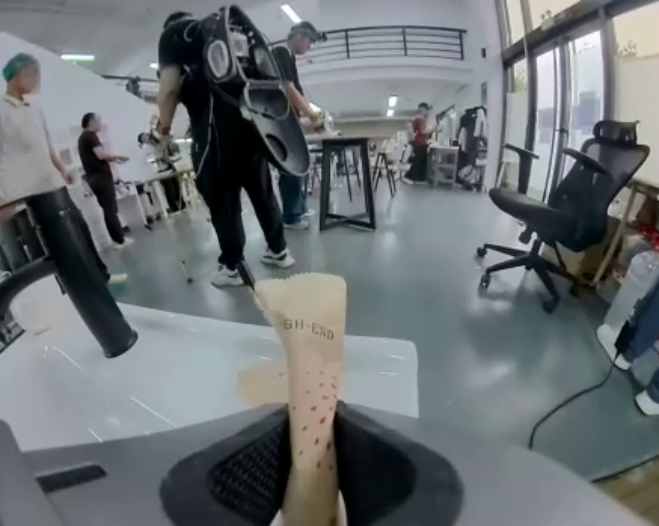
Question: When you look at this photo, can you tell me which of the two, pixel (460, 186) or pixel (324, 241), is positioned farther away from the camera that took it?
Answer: pixel (460, 186)

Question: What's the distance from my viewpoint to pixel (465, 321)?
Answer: ~0.88m

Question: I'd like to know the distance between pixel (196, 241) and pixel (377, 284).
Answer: ~1.79m

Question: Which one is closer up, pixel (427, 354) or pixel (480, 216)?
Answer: pixel (427, 354)

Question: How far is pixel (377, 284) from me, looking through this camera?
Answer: ~1.17m

